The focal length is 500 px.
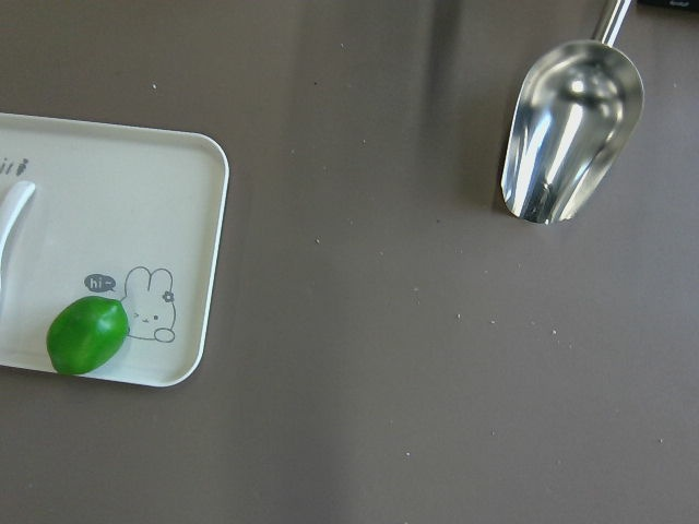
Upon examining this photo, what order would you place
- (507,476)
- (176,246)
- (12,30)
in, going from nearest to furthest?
(507,476) < (176,246) < (12,30)

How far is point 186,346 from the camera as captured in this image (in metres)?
0.438

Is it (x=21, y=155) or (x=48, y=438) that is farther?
(x=21, y=155)

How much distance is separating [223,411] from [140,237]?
170 mm

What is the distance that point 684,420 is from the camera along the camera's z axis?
0.418m

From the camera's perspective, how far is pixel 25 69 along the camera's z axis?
477 mm

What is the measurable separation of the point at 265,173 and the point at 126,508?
311mm

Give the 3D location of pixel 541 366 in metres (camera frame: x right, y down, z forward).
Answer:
(0.161, 0.090, 0.427)

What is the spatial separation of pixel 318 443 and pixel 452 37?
38.2cm

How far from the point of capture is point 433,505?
41.7 centimetres

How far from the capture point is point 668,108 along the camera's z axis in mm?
449

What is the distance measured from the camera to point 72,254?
0.452 meters

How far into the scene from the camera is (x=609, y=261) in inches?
17.15

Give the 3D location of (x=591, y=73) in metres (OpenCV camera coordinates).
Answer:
(0.200, -0.155, 0.418)

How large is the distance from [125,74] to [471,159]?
1.085 feet

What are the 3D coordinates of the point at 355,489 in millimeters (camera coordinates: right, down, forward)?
(4, 191, 421)

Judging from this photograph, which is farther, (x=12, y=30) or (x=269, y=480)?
(x=12, y=30)

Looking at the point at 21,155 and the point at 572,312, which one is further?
the point at 21,155

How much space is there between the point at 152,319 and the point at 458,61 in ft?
1.177

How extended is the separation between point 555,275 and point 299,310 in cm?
22.3

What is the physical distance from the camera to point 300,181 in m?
0.454

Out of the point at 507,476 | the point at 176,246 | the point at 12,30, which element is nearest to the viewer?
the point at 507,476

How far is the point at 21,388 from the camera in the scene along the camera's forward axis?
1.447 feet
